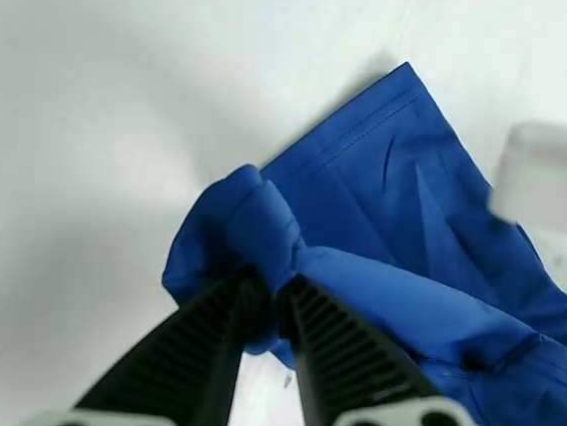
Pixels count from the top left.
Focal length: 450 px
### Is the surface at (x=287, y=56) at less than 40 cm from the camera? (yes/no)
Yes

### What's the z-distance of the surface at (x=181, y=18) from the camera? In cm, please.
~25.7 cm

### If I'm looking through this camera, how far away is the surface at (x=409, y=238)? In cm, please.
~24.4 cm

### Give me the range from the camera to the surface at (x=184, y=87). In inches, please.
~10.2 in

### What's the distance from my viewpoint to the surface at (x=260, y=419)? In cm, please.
~26.2 cm

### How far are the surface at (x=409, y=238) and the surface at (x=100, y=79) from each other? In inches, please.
~7.6 in

